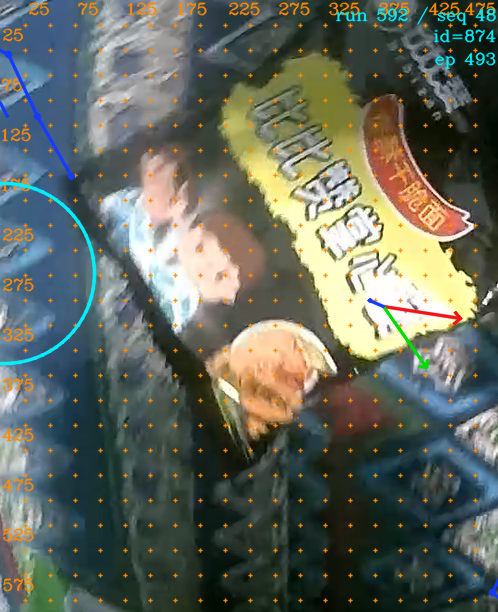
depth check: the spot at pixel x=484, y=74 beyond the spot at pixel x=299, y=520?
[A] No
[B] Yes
[A]
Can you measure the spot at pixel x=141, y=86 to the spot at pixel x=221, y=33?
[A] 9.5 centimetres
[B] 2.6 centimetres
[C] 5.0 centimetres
[B]
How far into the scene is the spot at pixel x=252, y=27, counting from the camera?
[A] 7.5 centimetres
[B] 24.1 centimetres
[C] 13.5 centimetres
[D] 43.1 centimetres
[C]
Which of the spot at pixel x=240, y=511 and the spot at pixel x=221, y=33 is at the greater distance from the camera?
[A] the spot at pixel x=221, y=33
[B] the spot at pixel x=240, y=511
[B]
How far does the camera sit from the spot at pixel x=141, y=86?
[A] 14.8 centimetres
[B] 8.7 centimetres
[A]
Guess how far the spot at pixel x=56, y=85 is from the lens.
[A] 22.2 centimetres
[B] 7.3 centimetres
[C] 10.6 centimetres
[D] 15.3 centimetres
[D]
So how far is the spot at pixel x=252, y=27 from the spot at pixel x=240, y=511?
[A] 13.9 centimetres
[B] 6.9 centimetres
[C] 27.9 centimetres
[A]
